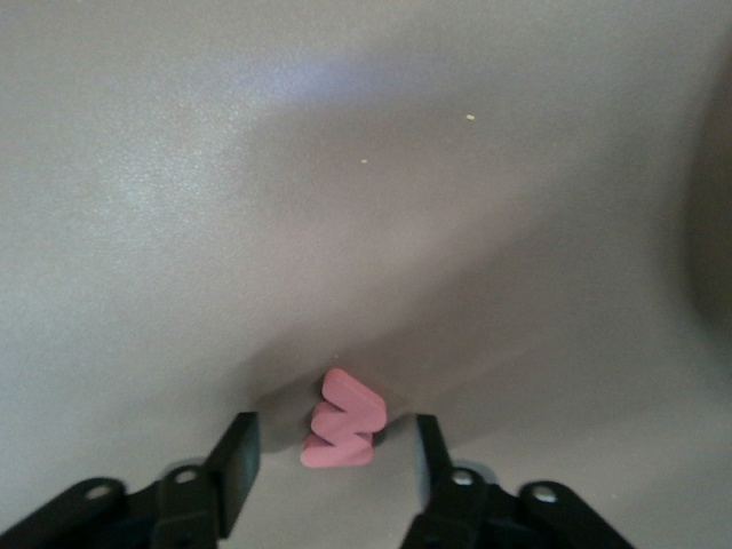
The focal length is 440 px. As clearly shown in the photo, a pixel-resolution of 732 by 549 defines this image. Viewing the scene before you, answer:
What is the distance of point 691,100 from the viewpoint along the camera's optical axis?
12.8 cm

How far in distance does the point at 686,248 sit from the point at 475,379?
0.262ft

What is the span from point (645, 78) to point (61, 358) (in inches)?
8.10

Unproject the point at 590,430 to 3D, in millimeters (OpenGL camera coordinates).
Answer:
(80, -56, -159)

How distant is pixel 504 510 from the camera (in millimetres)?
108

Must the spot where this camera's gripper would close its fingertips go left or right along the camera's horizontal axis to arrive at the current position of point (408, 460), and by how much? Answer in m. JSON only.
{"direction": "right", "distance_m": 0.025}

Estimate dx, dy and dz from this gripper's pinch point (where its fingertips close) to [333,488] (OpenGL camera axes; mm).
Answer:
(-3, -20, -2)

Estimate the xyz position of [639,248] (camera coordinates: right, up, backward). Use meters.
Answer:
(0.087, 0.009, -0.141)

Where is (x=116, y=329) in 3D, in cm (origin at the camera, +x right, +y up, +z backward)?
(-8.5, -1.8, -14.7)

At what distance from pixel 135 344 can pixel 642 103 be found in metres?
0.177

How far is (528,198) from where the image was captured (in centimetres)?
13.6

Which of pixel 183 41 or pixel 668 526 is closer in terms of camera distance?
pixel 183 41

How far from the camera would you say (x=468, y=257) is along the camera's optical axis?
14.1 cm

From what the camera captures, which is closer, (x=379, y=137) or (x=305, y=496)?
(x=379, y=137)

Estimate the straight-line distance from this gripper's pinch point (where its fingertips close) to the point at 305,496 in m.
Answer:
0.027

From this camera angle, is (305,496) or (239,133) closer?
(239,133)

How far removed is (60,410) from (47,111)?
101 mm

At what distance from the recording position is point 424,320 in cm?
14.7

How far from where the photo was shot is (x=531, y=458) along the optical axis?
0.162 metres

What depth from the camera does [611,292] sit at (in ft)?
0.475

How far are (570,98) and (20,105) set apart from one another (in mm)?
161

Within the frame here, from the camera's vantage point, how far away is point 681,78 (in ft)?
0.416

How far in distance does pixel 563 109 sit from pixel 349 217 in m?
0.071

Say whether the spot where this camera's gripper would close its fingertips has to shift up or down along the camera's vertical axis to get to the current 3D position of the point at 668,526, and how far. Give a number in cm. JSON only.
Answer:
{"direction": "down", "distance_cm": 3.8}

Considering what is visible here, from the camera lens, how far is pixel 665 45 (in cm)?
12.4
